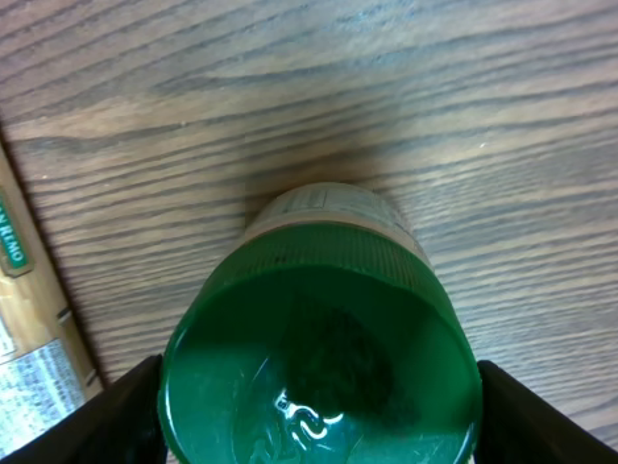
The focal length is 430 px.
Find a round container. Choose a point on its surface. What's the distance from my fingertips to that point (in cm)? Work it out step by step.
Where the fingertips would meet: at (324, 382), depth ~ 9.5 cm
Round container: at (322, 373), depth ~ 7.7 cm
Ahead = object depth - fingertip depth = 7.7 - 9.5 = -1.8 cm
Right of the fingertips ~ 0.0 cm
Down from the fingertips ~ -0.8 cm
Straight-line distance = sqrt(ahead**2 + right**2 + down**2) = sqrt((-1.8)**2 + 0.0**2 + (-0.8)**2) = 2.0 cm
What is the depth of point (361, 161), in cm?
15.6
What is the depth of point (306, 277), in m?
0.075
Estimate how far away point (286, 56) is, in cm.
14.7
